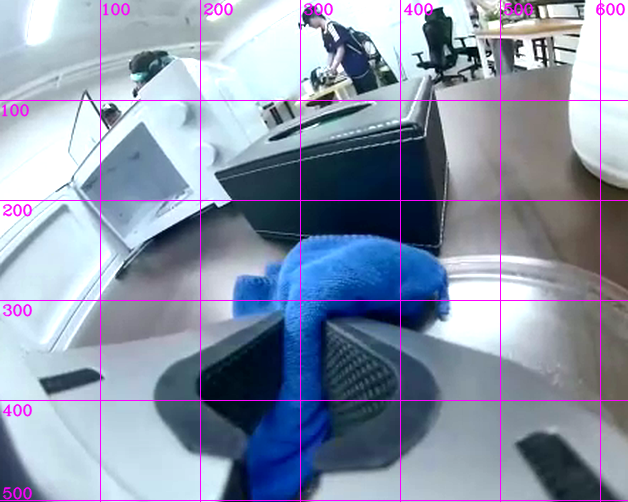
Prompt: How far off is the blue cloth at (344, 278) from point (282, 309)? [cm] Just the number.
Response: 3.5

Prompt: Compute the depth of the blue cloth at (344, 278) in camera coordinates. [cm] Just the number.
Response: 10.3

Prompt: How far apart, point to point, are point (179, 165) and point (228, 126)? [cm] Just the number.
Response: 12.4

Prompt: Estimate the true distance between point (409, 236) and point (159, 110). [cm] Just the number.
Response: 38.1

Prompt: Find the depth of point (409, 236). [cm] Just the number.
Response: 14.1

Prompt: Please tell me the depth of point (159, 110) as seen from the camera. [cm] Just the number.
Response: 23.9

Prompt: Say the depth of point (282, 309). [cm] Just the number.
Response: 10.9

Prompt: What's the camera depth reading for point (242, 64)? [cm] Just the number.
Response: 333.1

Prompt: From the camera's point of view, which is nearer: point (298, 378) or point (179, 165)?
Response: point (298, 378)

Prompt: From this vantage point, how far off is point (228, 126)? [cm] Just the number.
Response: 28.3

